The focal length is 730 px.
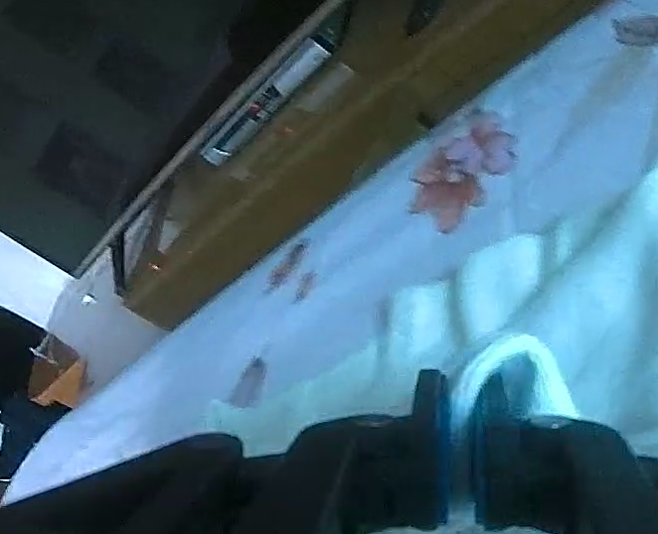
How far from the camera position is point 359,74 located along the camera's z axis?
32.91 inches

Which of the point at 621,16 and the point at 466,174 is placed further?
the point at 466,174

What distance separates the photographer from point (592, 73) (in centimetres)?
27.4

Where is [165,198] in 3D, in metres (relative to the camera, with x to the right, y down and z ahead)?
(-0.298, -0.121, 1.319)

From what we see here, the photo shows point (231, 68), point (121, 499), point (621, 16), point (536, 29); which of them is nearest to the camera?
point (121, 499)

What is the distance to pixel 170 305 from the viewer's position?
1.19 metres

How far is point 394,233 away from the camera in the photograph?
0.34 meters

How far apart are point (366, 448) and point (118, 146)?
3.579 feet

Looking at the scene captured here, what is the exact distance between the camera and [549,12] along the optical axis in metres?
0.60

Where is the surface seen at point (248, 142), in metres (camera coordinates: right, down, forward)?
(-0.119, -0.179, 1.066)

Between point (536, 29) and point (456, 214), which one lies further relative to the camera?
point (536, 29)

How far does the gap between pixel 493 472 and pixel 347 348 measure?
22.4cm

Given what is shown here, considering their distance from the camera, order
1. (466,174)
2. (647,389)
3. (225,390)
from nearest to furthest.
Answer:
1. (647,389)
2. (466,174)
3. (225,390)

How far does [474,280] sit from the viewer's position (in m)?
0.27

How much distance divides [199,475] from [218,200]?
3.362 feet

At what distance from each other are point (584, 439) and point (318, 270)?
1.000 ft

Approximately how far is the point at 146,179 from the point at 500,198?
37.80 inches

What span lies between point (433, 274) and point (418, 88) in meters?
0.46

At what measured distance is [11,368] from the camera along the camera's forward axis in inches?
93.99

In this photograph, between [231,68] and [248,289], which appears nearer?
[248,289]

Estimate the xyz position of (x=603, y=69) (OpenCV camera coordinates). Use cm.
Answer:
(10.7, -7.8, 27.1)

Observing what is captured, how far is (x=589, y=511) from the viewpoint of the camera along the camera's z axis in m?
0.07

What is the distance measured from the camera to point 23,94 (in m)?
1.06
